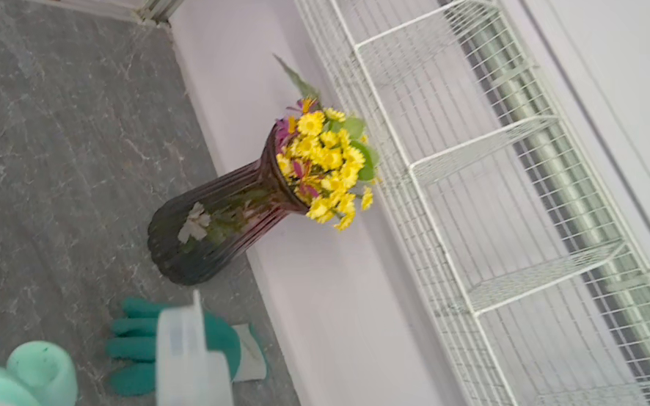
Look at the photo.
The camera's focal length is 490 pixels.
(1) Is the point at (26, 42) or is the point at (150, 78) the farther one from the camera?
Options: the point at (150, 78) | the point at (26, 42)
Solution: the point at (150, 78)
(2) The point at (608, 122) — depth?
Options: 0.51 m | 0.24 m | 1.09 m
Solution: 0.51 m
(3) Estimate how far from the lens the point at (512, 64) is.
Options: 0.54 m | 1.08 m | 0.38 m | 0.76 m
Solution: 0.54 m
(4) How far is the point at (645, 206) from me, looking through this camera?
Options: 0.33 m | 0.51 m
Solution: 0.51 m
